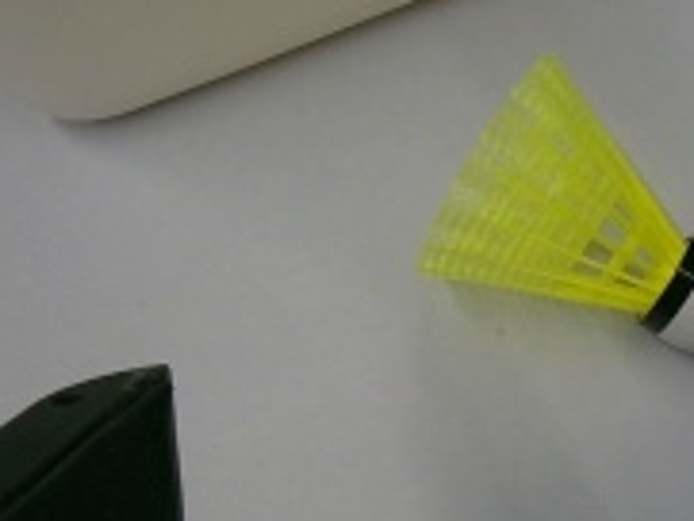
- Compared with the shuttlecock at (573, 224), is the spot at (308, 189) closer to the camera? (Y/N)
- N.
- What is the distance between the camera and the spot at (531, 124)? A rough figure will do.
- 8 in.
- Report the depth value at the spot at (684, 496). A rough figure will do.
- 7 in.
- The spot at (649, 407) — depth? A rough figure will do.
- 8 in.
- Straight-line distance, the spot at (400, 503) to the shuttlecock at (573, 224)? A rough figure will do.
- 3 in.
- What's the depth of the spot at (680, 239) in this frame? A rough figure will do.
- 8 in.
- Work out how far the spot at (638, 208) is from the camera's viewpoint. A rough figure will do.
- 8 in.
